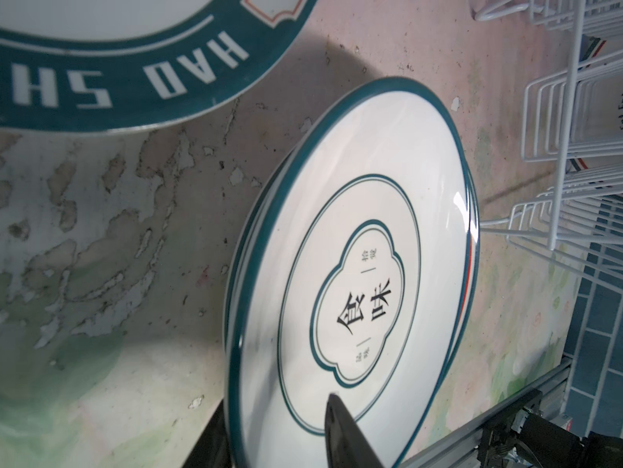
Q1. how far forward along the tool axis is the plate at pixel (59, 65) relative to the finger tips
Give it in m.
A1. 0.015

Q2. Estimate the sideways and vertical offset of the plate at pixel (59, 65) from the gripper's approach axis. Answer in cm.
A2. 5.1 to the left and 9.8 up

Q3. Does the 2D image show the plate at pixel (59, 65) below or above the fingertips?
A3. above

